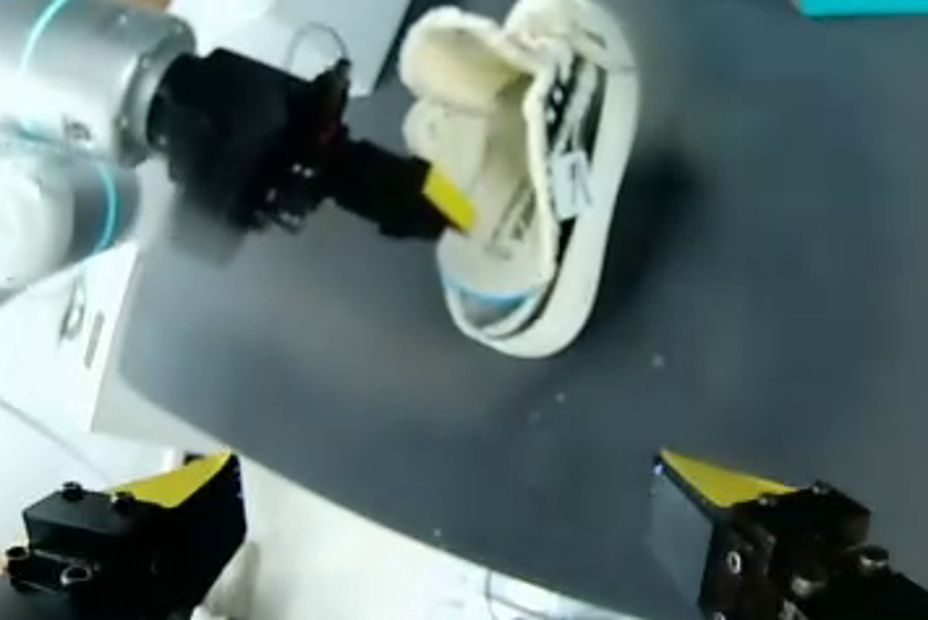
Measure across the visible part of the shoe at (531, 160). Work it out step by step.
Actual span ≈ 18.0 cm
Edge pixels: (505, 22), (567, 346)
Apparent span = √((567 − 505)² + (346 − 22)²) = 330 px
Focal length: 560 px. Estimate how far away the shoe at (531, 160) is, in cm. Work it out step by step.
Depth = focal length × actual span / apparent span = 560 × 18.0 / 330 = 30.5 cm
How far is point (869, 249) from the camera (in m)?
0.233
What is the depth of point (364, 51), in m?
0.510
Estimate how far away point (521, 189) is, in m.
0.336
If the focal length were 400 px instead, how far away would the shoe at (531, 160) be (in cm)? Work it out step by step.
Depth = focal length × actual span / apparent span = 400 × 18.0 / 330 = 21.8 cm
